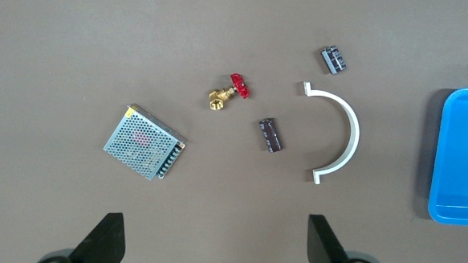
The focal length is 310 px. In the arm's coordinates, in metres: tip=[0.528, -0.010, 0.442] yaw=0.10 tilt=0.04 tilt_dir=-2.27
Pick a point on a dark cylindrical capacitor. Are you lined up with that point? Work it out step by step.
Dark cylindrical capacitor: at (267, 125)
Spot straight below the gripper: (236, 119)
Error right in the picture ~ 0.060 m
Error up in the picture ~ -0.010 m
Picture right, in the arm's axes = (cos(yaw), sin(yaw)) = (cos(0.10), sin(0.10)) = (0.995, 0.100)
Picture up, in the arm's axes = (-sin(yaw), cos(yaw)) = (-0.100, 0.995)
Move = error right * picture right + error up * picture up = 0.060 * (0.995, 0.100) + (-0.010) * (-0.100, 0.995) = (0.061, -0.004) m
New position = tip + move = (0.528, -0.010) + (0.061, -0.004) = (0.589, -0.014) m
Distance to move = sqrt(0.061**2 + (-0.004)**2) = 0.061 m
Lined up (within 0.02 m)? 0.061 >= 0.02, so no
